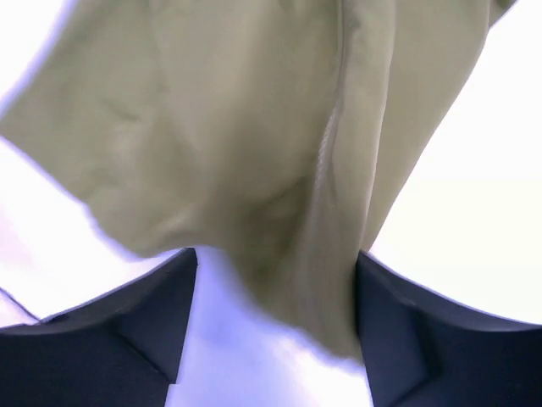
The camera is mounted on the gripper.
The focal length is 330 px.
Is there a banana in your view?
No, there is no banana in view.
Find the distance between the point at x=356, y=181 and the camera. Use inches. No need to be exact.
6 inches.
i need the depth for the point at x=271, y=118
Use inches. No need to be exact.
8 inches.
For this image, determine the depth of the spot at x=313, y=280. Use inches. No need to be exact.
6 inches.
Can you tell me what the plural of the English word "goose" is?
Geese
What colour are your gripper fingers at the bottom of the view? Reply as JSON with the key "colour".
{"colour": "black"}
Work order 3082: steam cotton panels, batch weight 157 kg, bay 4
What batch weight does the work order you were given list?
The work order lists a batch weight of 157 kg.
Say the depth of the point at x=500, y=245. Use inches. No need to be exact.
8 inches.
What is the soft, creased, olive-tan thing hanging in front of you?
It is a piece of fabric, possibly a garment.
